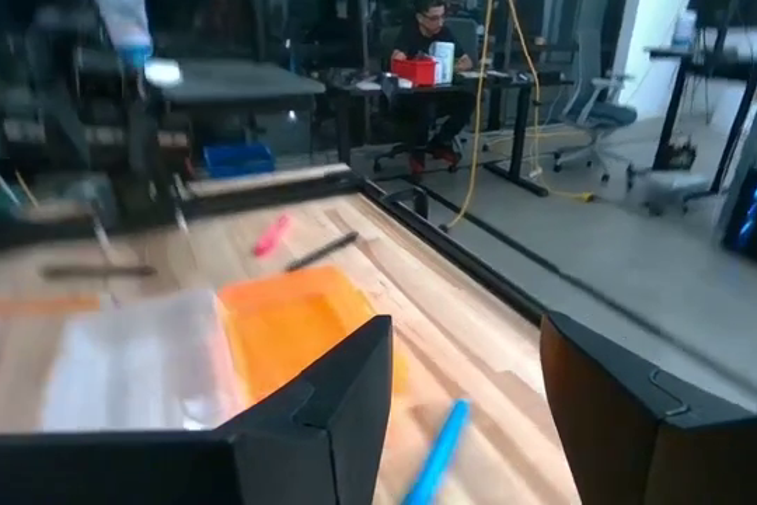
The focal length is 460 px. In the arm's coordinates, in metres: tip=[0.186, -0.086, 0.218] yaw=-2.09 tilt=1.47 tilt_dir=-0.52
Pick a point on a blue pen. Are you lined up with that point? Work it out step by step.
Blue pen: pixel (433, 463)
Spot straight below the gripper: below the image
Gap right in the image ≈ -0.006 m
Gap up in the image ≈ 0.138 m
Image right, in the arm's axes = (cos(yaw), sin(yaw)) = (cos(-2.09), sin(-2.09)) = (-0.496, -0.868)
Image up, in the arm's axes = (-sin(yaw), cos(yaw)) = (0.868, -0.496)
Move = gap right × image right + gap up × image up = -0.006 × (-0.496, -0.868) + 0.138 × (0.868, -0.496) = (0.123, -0.063) m
New position = tip + move = (0.186, -0.086) + (0.123, -0.063) = (0.309, -0.149) m
Length of the move = √(0.123² + (-0.063)²) = 0.138 m
Lined up (within 0.02 m)? 0.138 ≥ 0.02, so no
